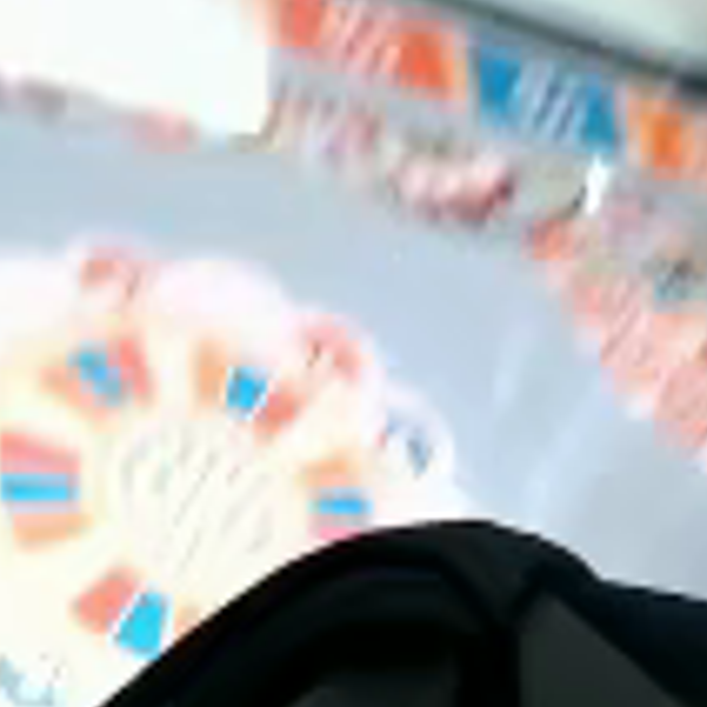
The range from the camera to the spot at pixel (223,416) is 80 centimeters.
The camera sees the spot at pixel (90,263) at a depth of 82 centimeters.
Judging by eye, the spot at pixel (90,583) is 70 centimeters from the camera.
Along the camera's viewing axis, the spot at pixel (196,403) is 79 centimeters out.
Seen from the camera, of the spot at pixel (70,263) and the spot at pixel (83,676) the further one is the spot at pixel (70,263).
